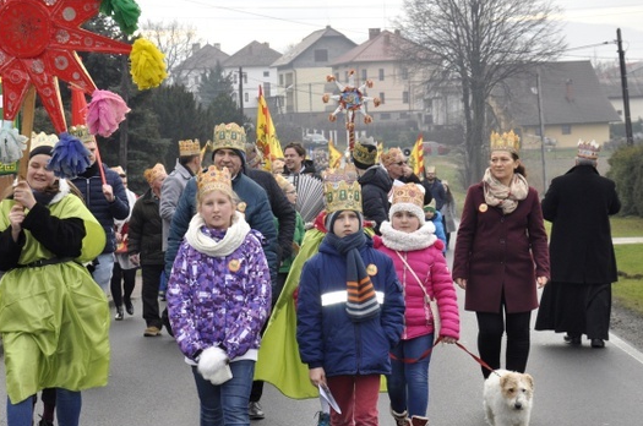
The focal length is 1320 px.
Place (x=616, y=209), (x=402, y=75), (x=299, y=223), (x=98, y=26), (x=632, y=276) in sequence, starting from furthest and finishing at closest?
(x=402, y=75)
(x=98, y=26)
(x=632, y=276)
(x=616, y=209)
(x=299, y=223)

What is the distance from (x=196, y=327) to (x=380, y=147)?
7028 mm

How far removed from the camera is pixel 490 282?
9.23 meters

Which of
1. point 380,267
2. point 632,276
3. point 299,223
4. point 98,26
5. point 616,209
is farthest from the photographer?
point 98,26

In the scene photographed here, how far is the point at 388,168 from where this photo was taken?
14.6m

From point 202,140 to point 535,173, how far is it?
31595 millimetres

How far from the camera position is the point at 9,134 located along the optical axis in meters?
7.44

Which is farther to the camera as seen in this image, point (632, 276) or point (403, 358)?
point (632, 276)

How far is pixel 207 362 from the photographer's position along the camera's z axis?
268 inches

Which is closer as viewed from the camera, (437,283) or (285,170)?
(437,283)

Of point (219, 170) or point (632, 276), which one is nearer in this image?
point (219, 170)

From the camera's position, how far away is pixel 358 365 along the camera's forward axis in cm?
699

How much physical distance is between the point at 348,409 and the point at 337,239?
942 millimetres

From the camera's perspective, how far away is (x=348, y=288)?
23.2 feet

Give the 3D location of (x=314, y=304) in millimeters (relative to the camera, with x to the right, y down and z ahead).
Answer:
(-40, 493, 7119)

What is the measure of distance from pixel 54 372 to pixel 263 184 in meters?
2.60

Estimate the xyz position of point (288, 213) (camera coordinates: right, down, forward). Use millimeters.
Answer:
(-246, 5, 9770)

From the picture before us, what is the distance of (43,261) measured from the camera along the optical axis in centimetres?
751

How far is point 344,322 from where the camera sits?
278 inches

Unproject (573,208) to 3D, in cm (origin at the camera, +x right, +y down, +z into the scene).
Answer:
(246, -4, 1294)

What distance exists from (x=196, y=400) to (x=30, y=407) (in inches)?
124

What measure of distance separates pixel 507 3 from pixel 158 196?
64994mm

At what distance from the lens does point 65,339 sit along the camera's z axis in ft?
25.0
